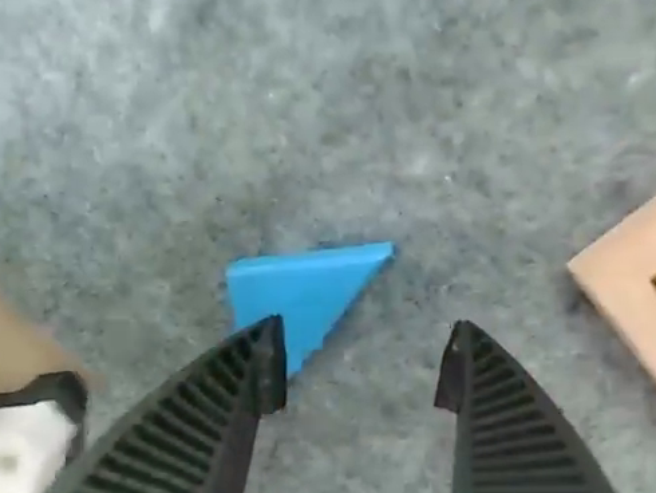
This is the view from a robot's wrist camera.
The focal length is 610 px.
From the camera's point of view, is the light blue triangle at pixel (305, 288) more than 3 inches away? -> yes
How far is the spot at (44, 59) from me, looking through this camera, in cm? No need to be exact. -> Somewhere near 13 centimetres.
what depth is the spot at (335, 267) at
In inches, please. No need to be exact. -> 5 inches.
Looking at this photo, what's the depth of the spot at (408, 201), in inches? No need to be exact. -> About 5 inches from the camera.
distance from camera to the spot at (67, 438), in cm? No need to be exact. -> About 15 centimetres.
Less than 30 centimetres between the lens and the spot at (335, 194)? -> yes
